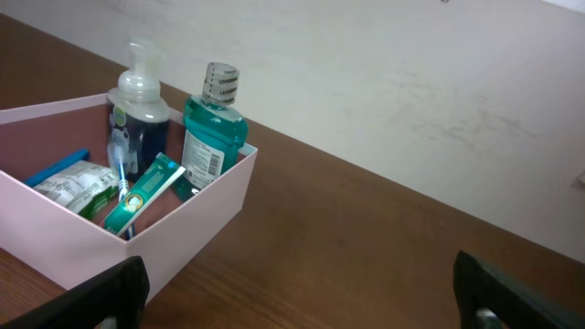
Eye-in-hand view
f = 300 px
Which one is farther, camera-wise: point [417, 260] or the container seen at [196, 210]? Point [417, 260]
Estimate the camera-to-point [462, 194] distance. 591 mm
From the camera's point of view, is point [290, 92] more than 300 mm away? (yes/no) Yes
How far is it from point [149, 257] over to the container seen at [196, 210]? 56 mm
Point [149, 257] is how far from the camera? 217 mm
